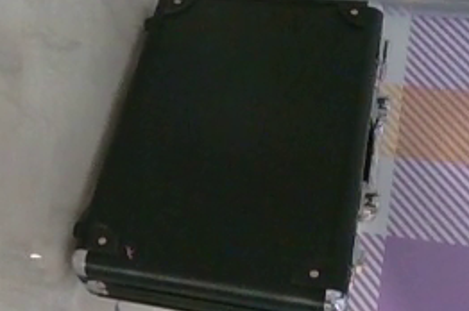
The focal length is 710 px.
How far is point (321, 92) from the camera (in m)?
0.57
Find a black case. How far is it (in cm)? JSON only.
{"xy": [235, 159], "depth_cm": 55.2}
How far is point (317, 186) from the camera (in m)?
0.53
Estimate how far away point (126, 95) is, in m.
0.64
